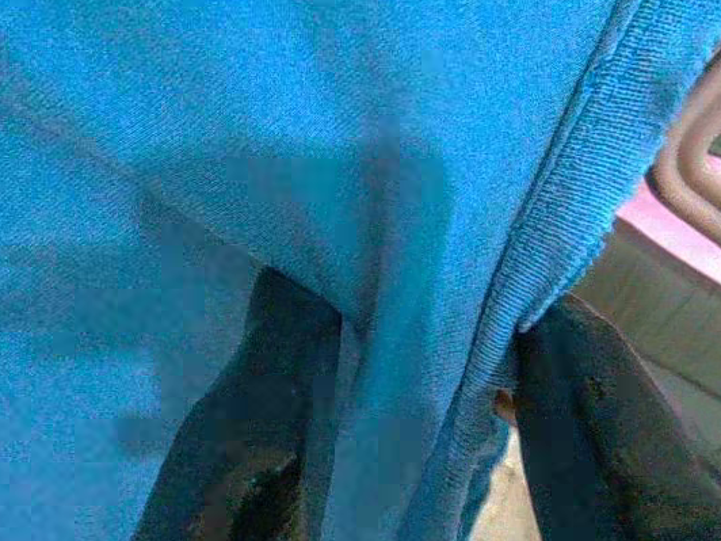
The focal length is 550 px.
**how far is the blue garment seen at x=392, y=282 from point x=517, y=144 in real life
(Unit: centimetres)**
2.7

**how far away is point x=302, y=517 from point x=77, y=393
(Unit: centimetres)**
7.2

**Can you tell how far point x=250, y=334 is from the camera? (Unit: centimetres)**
7.9

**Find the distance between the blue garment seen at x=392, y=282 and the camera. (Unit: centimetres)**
8.4

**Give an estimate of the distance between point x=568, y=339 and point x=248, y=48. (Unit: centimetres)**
5.9

